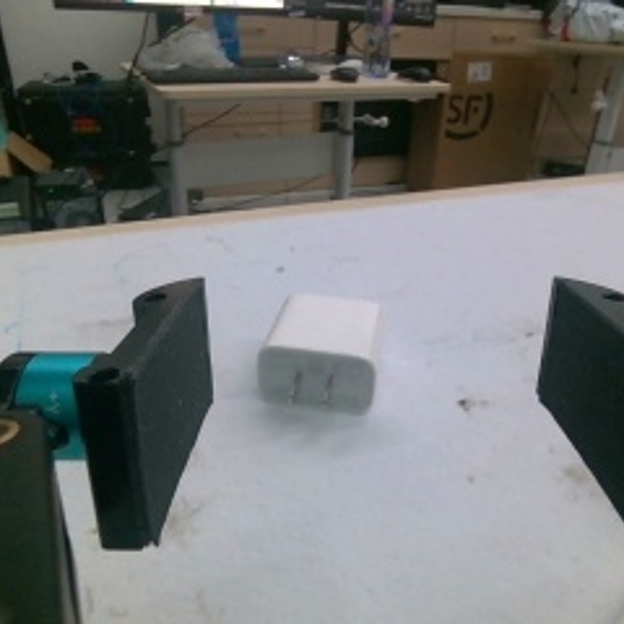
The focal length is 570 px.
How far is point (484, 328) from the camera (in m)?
0.30
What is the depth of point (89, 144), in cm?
265.2
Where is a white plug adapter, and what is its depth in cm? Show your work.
Location: (321, 352)
Endpoints: (263, 343), (373, 359)
Span in pixels = √((373 - 263)² + (359 - 343)²) = 111 px
True span ≈ 4.4 cm
Depth = focal length × true span / span in pixels = 570 × 4.4 / 111 = 22.6 cm
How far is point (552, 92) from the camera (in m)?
2.76
